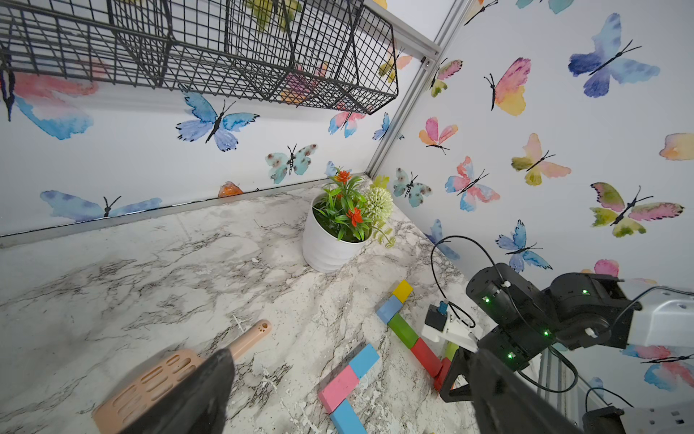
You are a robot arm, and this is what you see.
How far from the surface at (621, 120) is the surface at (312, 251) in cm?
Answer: 70.1
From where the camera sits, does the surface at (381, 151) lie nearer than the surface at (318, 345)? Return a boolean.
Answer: False
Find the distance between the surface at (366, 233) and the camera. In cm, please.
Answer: 44.1
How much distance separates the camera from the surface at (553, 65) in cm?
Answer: 56.7
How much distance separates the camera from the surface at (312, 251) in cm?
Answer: 46.8
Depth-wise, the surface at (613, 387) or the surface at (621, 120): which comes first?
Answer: surface at (621, 120)
